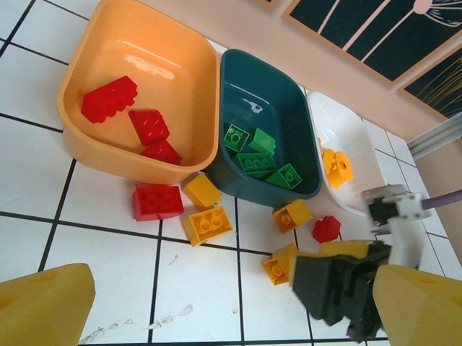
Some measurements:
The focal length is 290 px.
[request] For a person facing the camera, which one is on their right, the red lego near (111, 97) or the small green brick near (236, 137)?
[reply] The red lego.
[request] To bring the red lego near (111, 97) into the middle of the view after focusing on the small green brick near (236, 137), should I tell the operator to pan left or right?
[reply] Left.
